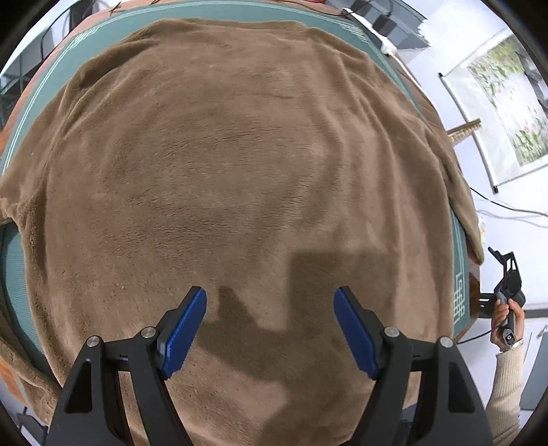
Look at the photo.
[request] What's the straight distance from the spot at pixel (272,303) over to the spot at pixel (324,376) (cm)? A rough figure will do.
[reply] 9
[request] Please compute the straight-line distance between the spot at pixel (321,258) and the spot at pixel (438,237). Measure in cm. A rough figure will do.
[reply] 19
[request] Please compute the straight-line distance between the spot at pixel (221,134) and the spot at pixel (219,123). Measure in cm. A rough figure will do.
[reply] 1
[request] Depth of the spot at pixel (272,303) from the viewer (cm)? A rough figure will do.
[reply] 16
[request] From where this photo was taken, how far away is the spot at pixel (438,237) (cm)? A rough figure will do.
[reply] 22
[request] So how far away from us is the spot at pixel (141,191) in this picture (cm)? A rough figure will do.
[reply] 15
